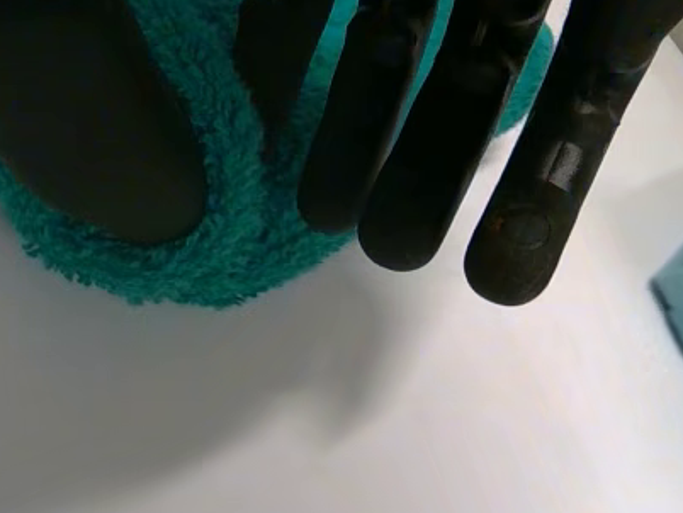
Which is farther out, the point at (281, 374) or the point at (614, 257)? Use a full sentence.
Between the point at (614, 257) and the point at (281, 374), the one that lies farther from the camera is the point at (614, 257).
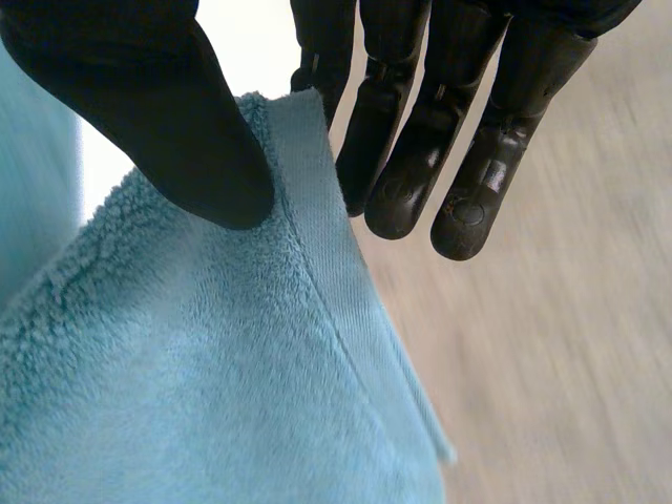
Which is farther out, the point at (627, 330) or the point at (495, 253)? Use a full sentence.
Between the point at (495, 253) and the point at (627, 330), the one that lies farther from the camera is the point at (495, 253).
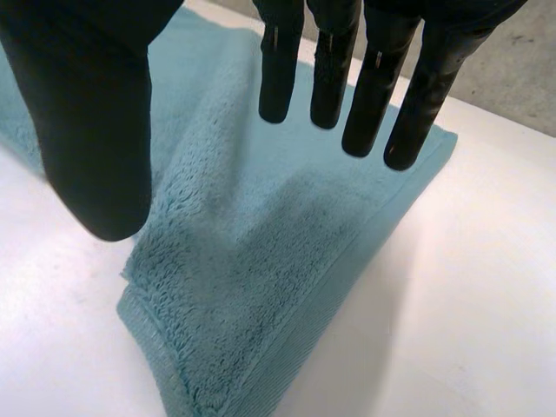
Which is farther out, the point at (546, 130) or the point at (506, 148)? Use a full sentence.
Between the point at (506, 148) and the point at (546, 130), the one that lies farther from the camera is the point at (546, 130).
